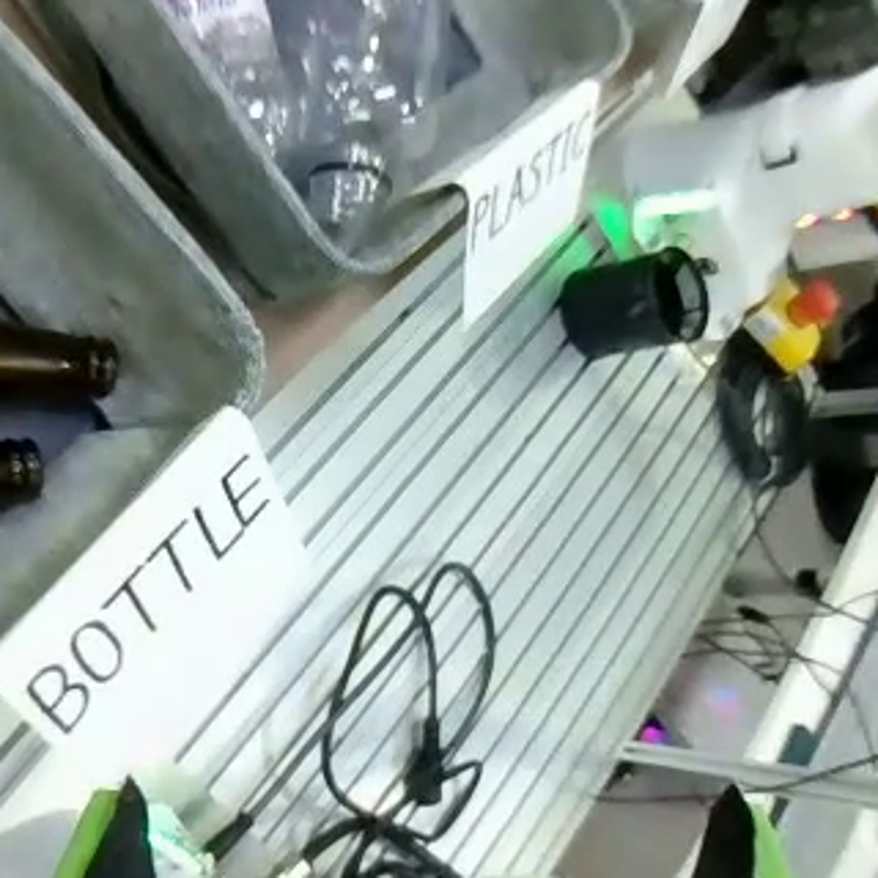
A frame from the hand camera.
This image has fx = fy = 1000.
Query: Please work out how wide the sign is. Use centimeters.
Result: 12.8
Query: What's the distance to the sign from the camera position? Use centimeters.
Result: 34.6
